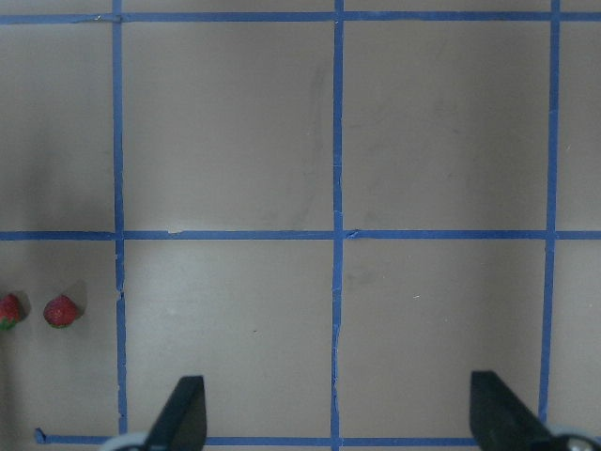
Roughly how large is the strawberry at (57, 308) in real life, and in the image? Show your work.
Real span ~ 3.2 cm
Opposite edges: (49, 301), (71, 322)
Span in the image = sqrt((71 - 49)**2 + (322 - 301)**2) = 30 px
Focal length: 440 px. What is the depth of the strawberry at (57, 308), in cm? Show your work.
Distance = focal length * real span / span in the image = 440 * 3.2 / 30 = 46.9 cm
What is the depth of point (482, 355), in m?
0.49
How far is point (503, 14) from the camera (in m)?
0.47
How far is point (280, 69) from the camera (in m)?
0.48
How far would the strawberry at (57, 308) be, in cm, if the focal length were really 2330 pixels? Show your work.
Distance = focal length * real span / span in the image = 2330 * 3.2 / 30 = 248.5 cm
